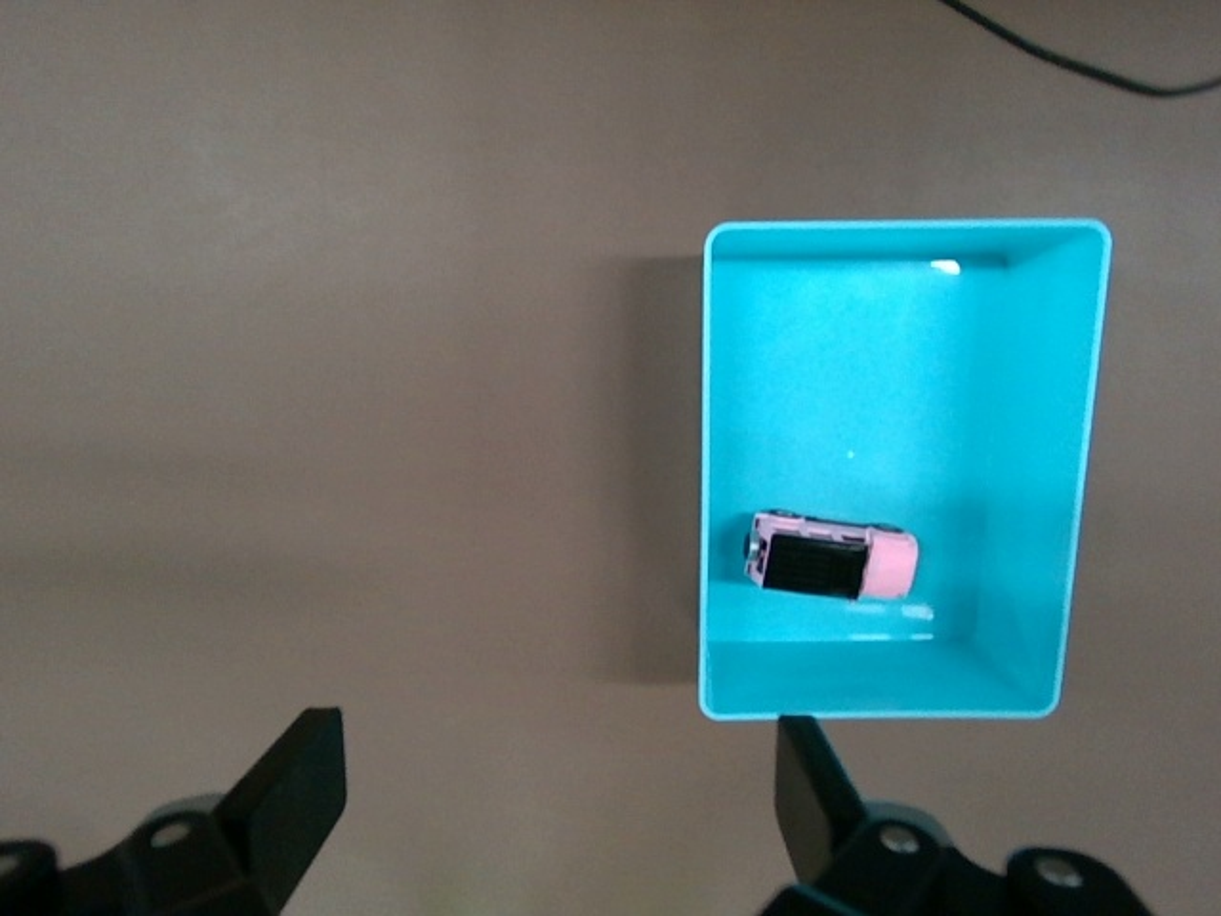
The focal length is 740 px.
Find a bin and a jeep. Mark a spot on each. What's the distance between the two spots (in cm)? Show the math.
Bin: at (1046, 458), depth: about 48.2 cm
Jeep: at (832, 558), depth: about 51.6 cm
Difference across the image: about 14.9 cm
Depth difference = 51.6 - 48.2 = 3.4 cm
Straight-line distance = sqrt(difference across the image^2 + depth difference^2) = sqrt(14.9^2 + 3.4^2) = 15.3 cm
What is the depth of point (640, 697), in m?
0.60
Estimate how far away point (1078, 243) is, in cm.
44.6
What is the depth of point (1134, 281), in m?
0.53
